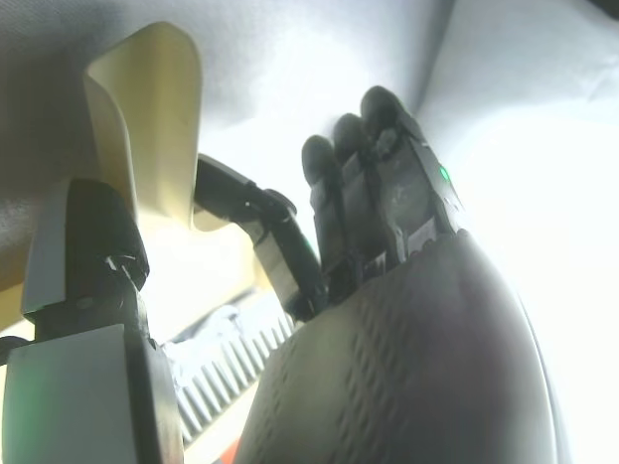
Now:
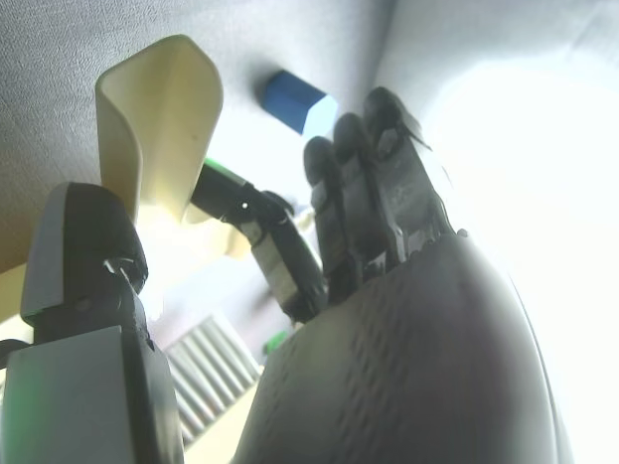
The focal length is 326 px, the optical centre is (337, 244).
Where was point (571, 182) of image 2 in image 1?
[593, 206]
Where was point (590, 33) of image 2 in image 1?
[603, 85]
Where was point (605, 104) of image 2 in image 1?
out of view
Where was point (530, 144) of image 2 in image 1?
[554, 174]
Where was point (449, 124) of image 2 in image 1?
[480, 158]
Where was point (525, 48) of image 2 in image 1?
[547, 97]
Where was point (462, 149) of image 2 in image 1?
[492, 179]
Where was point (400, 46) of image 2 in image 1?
[436, 95]
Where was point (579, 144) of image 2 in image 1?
[599, 174]
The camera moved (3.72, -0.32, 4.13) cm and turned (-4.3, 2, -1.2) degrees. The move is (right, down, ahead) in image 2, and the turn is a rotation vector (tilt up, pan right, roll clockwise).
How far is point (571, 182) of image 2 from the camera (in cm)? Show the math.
Match in image 1: (593, 206)
Lens distortion: small
With the camera's turn undone = (593, 206) rotated by (4.3, -2, 1.2) degrees = (579, 187)
Shift in x = 579 - 571 = 8 px, too small to triangulate
Depth ≈ 25.7 cm
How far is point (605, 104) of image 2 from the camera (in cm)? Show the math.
Match in image 1: out of view, so can't triangulate
Depth ≈ 21.0 cm
